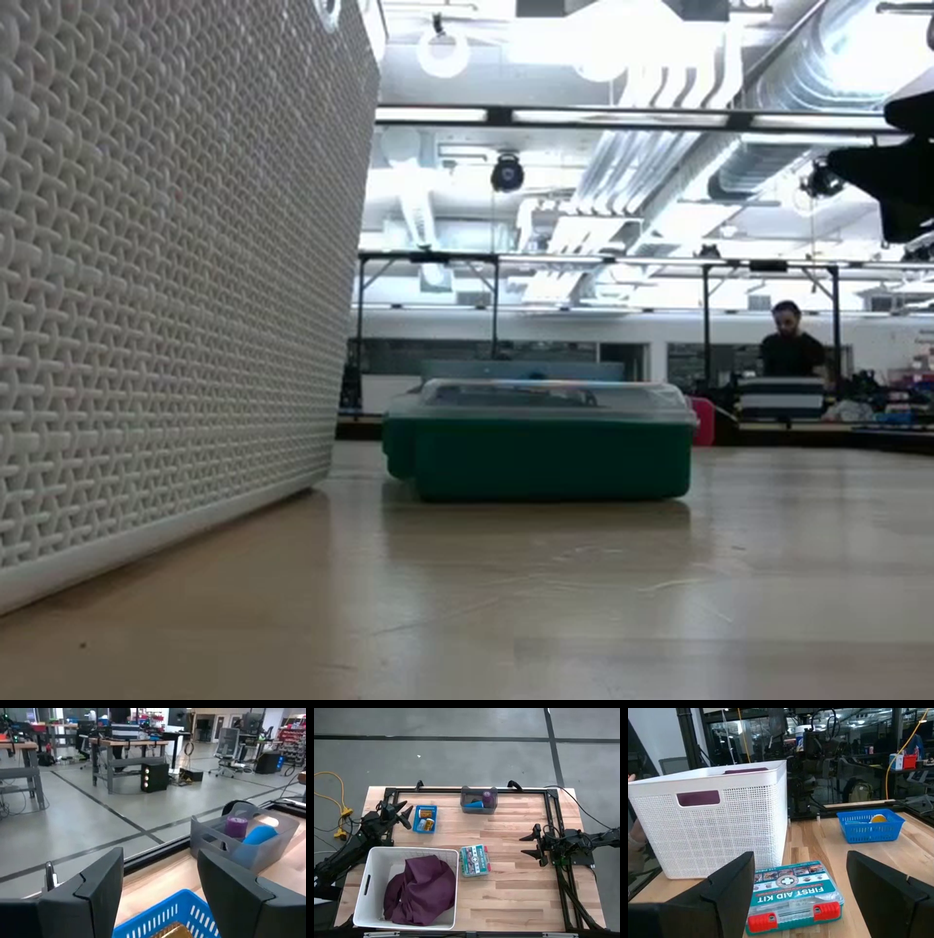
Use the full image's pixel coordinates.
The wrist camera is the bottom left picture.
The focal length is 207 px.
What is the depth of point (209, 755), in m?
5.101
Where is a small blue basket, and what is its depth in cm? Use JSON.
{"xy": [167, 912], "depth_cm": 23.7}
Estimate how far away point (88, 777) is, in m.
4.450
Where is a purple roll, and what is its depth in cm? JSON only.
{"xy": [236, 826], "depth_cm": 45.5}
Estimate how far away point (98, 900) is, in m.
0.062
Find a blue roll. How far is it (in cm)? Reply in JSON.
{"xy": [260, 833], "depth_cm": 37.5}
